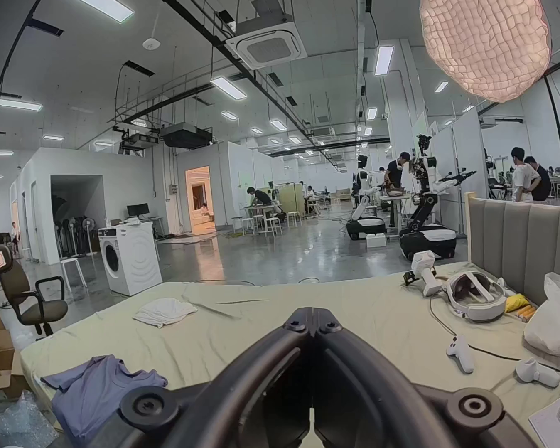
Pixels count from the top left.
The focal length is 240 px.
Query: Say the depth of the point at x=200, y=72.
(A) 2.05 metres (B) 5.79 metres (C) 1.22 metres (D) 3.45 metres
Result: (B)
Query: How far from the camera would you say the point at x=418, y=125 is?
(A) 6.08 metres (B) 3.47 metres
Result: (B)
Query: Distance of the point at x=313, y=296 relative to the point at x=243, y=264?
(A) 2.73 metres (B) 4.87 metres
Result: (A)
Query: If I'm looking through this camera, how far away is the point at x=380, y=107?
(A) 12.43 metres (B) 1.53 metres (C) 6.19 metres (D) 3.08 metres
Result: (C)
